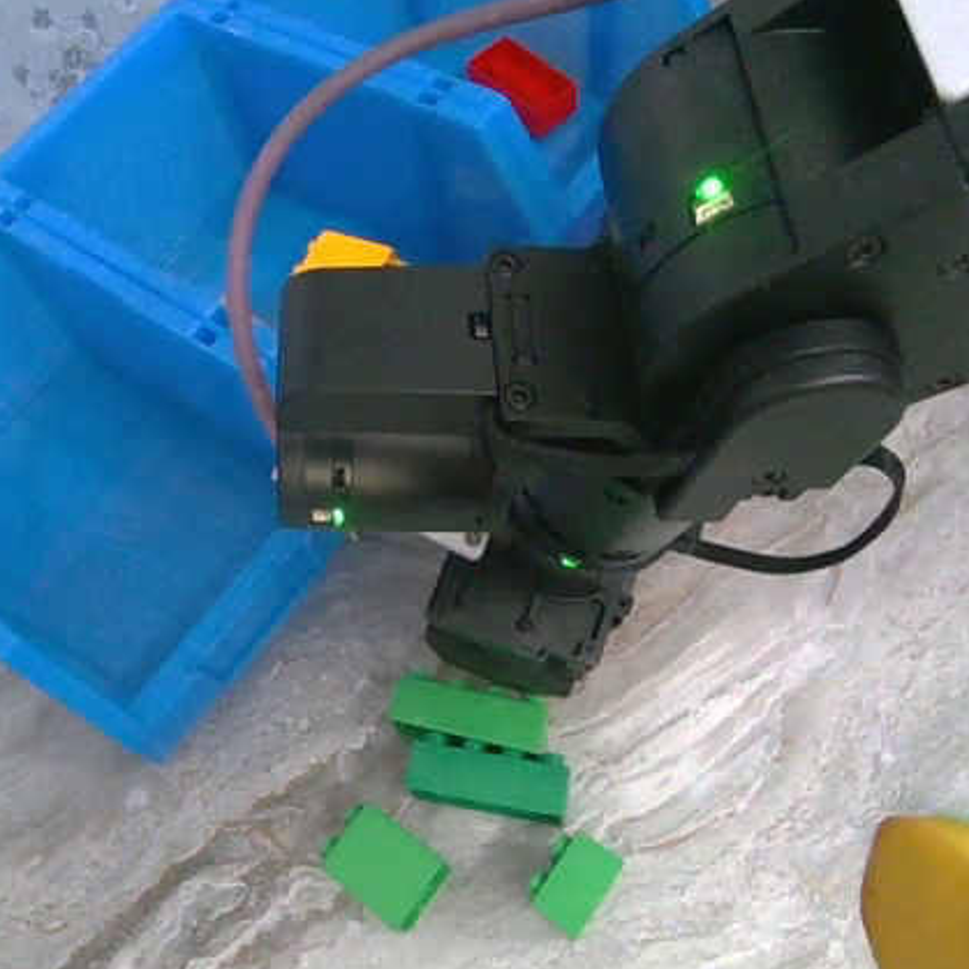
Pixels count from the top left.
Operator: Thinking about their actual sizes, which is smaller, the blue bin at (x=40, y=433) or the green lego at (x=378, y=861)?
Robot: The green lego
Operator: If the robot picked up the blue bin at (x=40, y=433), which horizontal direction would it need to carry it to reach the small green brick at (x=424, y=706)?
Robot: Right
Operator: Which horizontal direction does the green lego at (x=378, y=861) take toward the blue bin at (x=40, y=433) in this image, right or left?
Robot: Left
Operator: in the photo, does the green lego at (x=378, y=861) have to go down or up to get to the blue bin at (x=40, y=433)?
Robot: Up
